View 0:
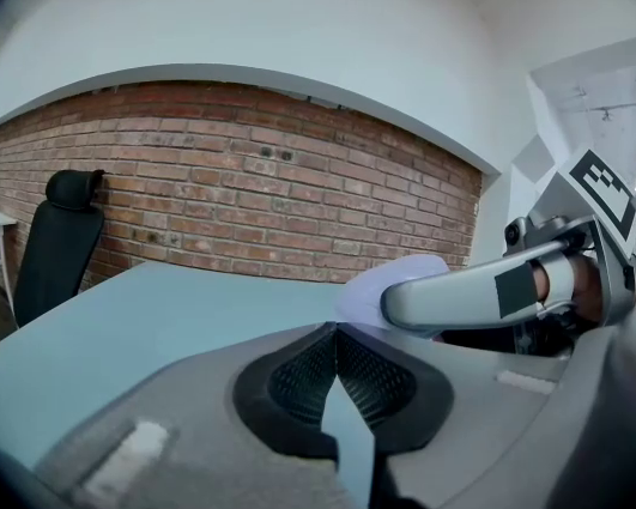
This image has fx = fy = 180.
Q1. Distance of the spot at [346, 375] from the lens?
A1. Around 3.8 inches.

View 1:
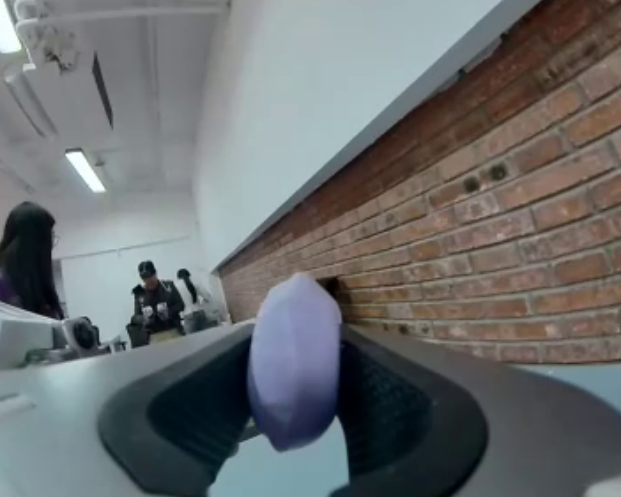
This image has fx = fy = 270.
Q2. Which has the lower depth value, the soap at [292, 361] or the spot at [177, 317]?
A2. The soap at [292, 361].

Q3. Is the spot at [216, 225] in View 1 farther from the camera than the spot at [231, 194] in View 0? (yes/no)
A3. Yes.

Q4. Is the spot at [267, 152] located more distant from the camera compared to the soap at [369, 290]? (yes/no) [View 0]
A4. Yes.

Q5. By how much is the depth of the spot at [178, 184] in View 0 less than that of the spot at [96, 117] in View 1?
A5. 48.6 inches.

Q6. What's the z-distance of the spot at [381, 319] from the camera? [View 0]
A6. Around 3.8 inches.

